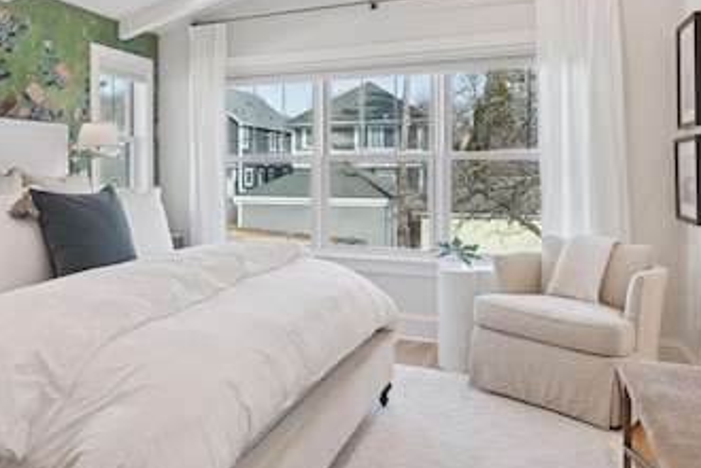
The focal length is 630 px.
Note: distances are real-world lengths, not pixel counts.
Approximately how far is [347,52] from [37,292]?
337 cm

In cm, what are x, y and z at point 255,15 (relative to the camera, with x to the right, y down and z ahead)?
(-74, -168, 473)

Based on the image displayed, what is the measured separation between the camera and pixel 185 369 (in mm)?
1480

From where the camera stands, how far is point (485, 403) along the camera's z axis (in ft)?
11.1

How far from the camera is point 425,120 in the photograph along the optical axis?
4661mm

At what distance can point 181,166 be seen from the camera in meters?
5.00

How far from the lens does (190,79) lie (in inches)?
189

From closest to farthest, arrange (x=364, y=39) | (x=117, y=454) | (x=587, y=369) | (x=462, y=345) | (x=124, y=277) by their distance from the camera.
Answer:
(x=117, y=454), (x=124, y=277), (x=587, y=369), (x=462, y=345), (x=364, y=39)

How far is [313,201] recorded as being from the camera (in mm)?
4958

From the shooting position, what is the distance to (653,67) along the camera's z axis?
13.5 ft

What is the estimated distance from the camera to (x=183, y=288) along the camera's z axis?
1981 mm

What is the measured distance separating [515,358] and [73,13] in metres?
3.44

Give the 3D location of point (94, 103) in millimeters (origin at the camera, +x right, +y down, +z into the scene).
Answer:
(-1807, -921, 4170)

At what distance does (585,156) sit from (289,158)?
2.06 m

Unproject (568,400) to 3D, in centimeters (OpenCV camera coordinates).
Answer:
(97, 76, 325)

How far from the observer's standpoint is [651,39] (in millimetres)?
4116

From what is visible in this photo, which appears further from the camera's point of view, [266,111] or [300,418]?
[266,111]

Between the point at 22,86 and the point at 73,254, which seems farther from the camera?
the point at 22,86

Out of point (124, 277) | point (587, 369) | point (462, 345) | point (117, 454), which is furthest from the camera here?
point (462, 345)

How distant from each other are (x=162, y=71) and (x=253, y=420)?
4042mm

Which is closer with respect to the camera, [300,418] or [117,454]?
[117,454]

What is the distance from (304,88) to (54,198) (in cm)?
288

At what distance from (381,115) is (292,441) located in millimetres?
3216
